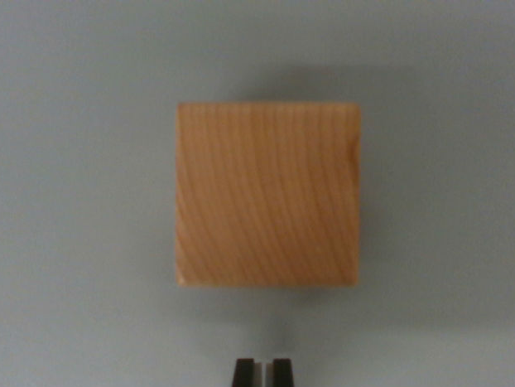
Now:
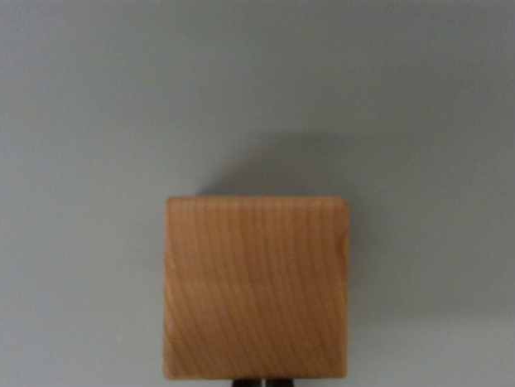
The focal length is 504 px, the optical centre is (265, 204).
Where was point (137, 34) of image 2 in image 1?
out of view
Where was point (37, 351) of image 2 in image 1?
[46, 113]
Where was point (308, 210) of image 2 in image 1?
moved
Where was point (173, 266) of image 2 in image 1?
moved
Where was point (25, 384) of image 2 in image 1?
[33, 146]
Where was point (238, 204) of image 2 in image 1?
moved
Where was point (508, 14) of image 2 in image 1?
out of view
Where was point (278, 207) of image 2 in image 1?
moved
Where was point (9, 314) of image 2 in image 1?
[17, 75]
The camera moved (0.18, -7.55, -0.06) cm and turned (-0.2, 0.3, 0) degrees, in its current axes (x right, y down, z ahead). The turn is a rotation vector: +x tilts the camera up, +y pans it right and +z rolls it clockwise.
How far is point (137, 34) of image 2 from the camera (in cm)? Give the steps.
In image 1: out of view, so can't triangulate
Estimated depth ≈ 16.1 cm
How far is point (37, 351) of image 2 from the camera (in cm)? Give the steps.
In image 1: (46, 113)
Lens distortion: small
Without the rotation = (46, 113) rotated by (0.2, -0.3, 0) degrees = (43, 111)
Shift in y = 111 - 351 = -240 px
Pixels from centre = 111 - 204 = -93 px
Depth = (focal length · move down - pixels from centre · move ahead) / shift = (504 · (-7.55) - (-93) · (-0.06)) / (-240) = (-3805.2 - 5.58) / (-240) = -3810.78 / (-240) = 15.9 cm
